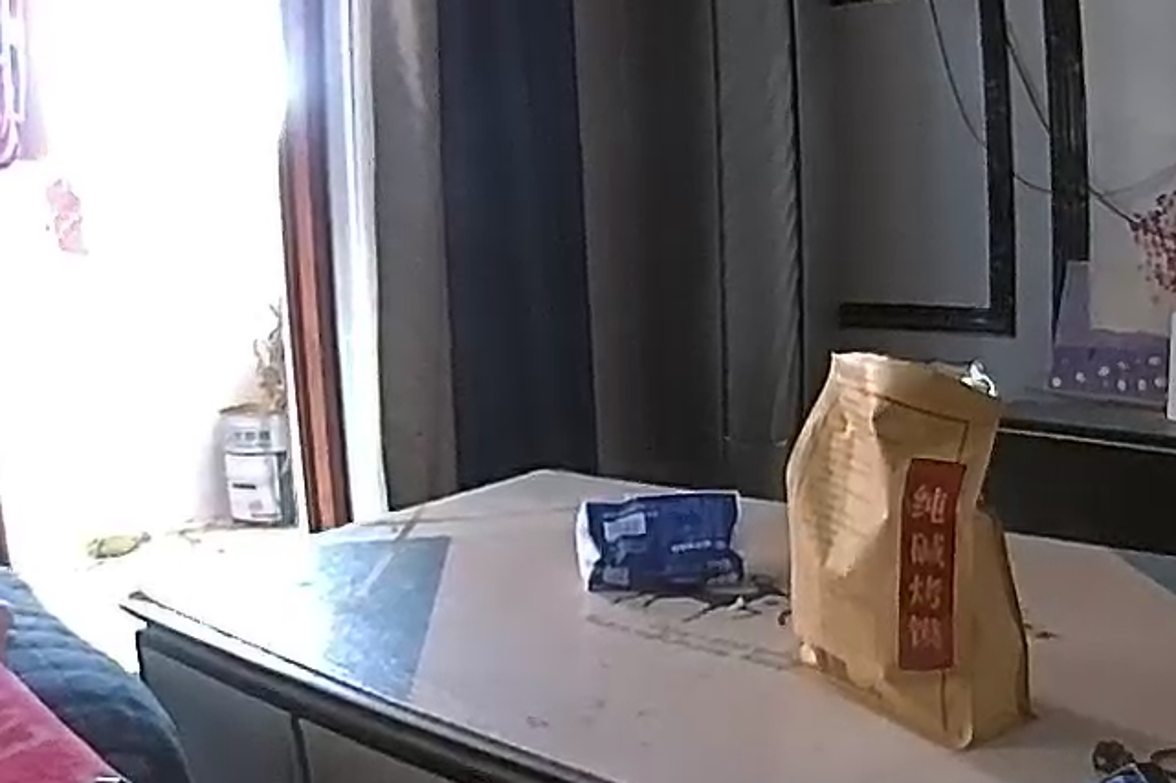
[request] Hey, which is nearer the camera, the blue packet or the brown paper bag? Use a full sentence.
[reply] From the camera's viewpoint, the closer of the blue packet and the brown paper bag is the brown paper bag.
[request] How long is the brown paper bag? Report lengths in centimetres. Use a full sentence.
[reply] The estimate for the length of the brown paper bag is 25.4cm.
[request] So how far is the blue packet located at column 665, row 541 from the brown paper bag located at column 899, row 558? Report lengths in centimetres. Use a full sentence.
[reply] The segment joining the blue packet located at column 665, row 541 and the brown paper bag located at column 899, row 558 has a length of 39.9cm.
